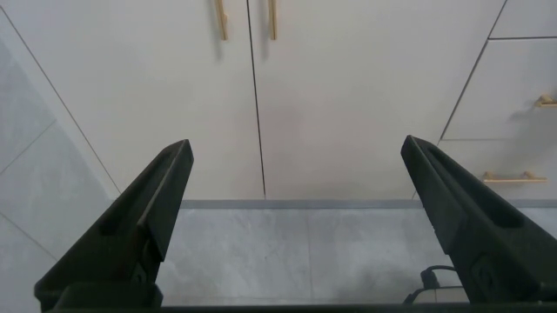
Operator: Find out if the point at x=503, y=168 is farther than 99 cm from the camera
Robot: No
Operator: Find out if the point at x=137, y=159 is farther than 120 cm from the camera
Robot: No
Operator: Find out if the point at x=179, y=256 is farther than 200 cm from the camera
Robot: No
